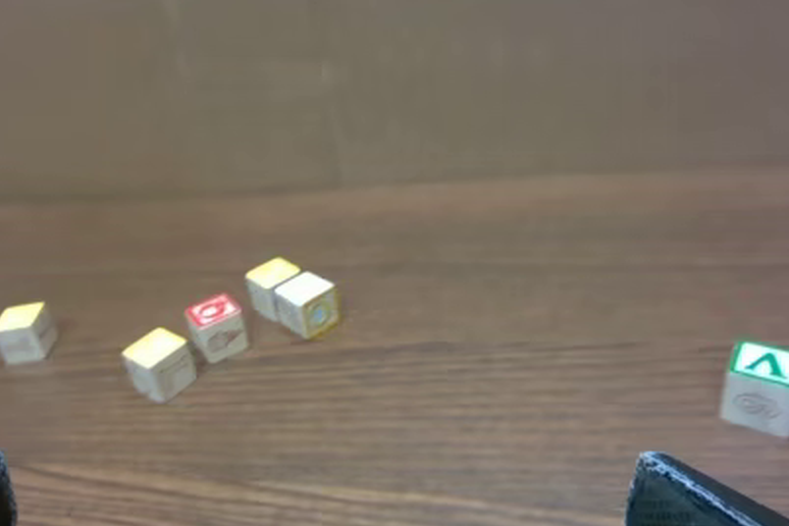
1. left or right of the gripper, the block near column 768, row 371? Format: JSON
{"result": "right"}
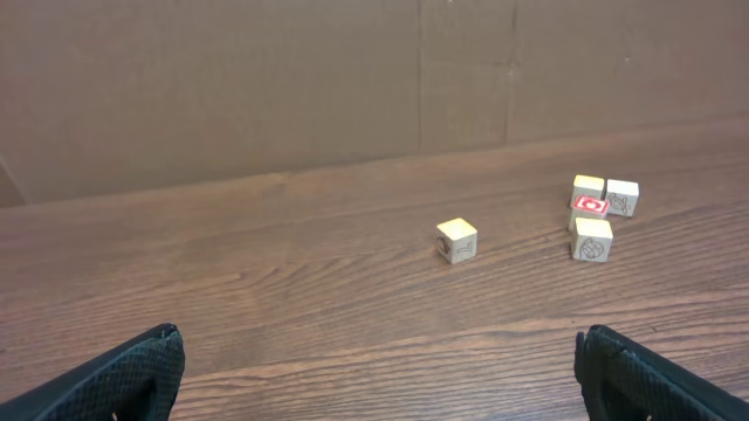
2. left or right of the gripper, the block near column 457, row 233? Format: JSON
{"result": "right"}
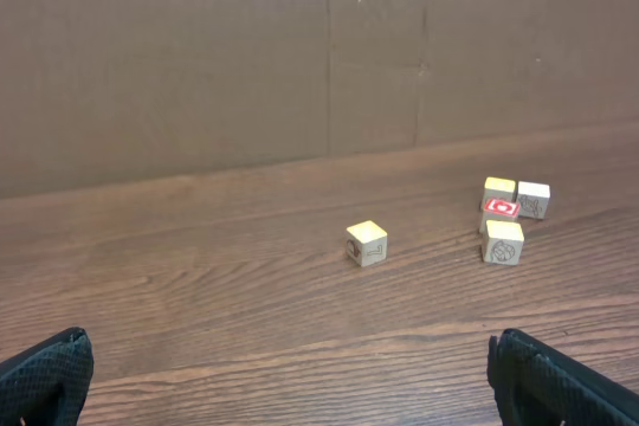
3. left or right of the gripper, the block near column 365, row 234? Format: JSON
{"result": "right"}
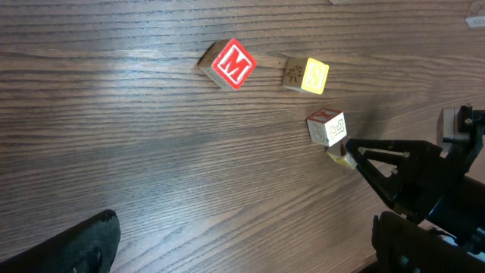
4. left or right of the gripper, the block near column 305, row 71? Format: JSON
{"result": "right"}
